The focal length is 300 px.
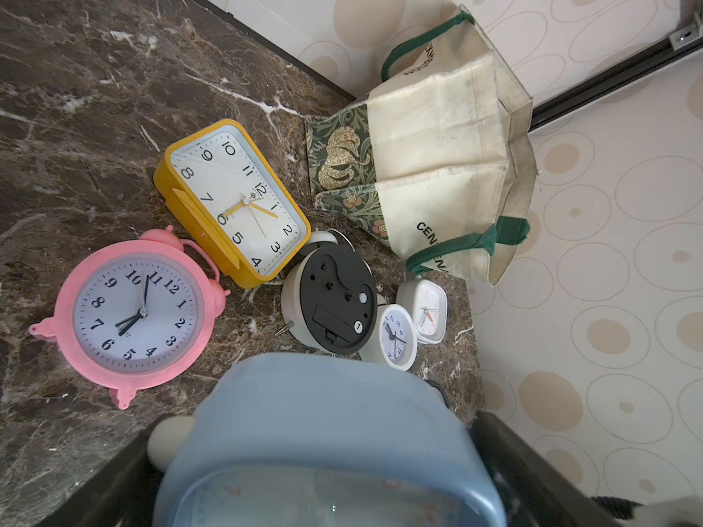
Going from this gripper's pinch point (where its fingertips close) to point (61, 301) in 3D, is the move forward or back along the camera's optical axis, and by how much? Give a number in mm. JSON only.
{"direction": "forward", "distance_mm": 80}

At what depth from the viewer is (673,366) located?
52.3cm

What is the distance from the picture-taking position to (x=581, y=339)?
1.979 ft

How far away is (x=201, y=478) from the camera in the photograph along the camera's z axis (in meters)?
0.064

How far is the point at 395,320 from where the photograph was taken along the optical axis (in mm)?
432

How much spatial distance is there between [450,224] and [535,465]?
33.0 centimetres

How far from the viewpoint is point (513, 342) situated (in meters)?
0.679

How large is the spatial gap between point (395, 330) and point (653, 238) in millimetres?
483

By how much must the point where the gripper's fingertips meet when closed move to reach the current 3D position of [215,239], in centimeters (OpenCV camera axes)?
(-11.4, -7.1, 16.0)

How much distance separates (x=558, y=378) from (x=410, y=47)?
620 mm

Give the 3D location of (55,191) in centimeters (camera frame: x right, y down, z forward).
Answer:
(-23.4, -5.4, 21.1)

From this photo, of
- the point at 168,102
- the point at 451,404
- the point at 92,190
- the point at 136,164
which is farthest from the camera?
the point at 451,404

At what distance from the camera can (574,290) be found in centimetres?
61.7

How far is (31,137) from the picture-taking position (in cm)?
20.7

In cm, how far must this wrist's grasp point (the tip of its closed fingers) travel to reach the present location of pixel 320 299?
22.3

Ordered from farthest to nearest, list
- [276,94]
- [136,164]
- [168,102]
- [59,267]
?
[276,94] → [168,102] → [136,164] → [59,267]

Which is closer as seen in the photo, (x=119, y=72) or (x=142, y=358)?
(x=142, y=358)

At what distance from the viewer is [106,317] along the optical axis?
7.88 inches

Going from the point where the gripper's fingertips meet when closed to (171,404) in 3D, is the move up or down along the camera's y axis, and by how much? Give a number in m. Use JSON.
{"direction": "down", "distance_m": 0.063}

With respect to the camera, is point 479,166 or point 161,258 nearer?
point 161,258

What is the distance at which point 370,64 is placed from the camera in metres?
0.517

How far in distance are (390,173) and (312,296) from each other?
17.9 cm

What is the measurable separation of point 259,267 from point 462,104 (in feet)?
0.920

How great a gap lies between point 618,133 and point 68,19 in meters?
0.826

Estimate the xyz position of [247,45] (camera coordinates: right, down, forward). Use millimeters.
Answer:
(-140, -273, 381)

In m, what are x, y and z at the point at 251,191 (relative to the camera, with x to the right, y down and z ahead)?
(-0.108, -0.072, 0.307)
